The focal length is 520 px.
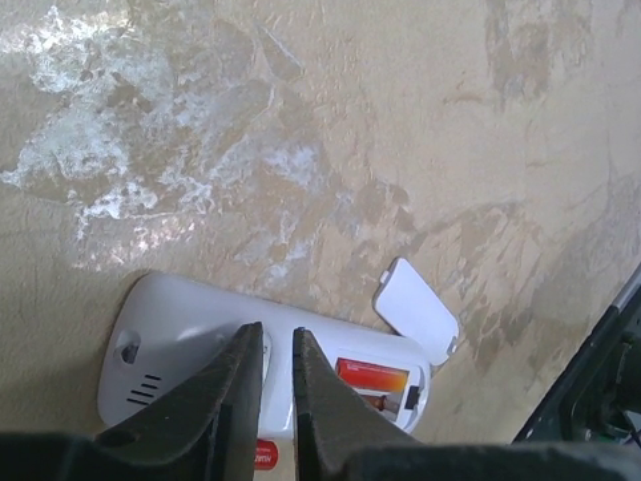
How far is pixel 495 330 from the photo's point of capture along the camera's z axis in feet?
1.01

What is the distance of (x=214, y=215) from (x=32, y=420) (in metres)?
0.07

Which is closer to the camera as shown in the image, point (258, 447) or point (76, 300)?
point (76, 300)

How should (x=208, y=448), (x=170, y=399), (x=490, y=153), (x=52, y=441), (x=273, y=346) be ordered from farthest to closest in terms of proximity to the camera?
(x=490, y=153), (x=273, y=346), (x=170, y=399), (x=208, y=448), (x=52, y=441)

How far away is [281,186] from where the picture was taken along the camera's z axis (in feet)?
0.59

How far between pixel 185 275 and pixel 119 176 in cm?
3.6

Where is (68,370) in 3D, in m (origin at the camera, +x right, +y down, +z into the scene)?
(-0.067, 0.034, 0.134)

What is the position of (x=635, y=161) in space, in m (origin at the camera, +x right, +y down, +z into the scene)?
(0.272, -0.068, 0.456)

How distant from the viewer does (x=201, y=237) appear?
159mm

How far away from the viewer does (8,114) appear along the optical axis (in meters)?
0.12

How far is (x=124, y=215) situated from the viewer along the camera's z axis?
0.462 feet

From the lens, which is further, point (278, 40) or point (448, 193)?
point (448, 193)

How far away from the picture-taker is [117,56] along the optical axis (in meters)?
0.14

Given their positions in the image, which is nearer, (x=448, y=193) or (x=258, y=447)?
(x=258, y=447)

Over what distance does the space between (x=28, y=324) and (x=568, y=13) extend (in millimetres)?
339

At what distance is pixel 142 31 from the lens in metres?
0.14

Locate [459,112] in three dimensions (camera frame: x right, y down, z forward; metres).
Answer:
(0.066, -0.061, 0.251)

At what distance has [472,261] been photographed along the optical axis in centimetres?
27.8

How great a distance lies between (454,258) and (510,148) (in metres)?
0.08

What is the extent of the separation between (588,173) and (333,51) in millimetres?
272

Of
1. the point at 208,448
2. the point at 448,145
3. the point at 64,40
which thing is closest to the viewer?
the point at 208,448

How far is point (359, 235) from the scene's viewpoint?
211 millimetres

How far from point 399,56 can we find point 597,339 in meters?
0.34
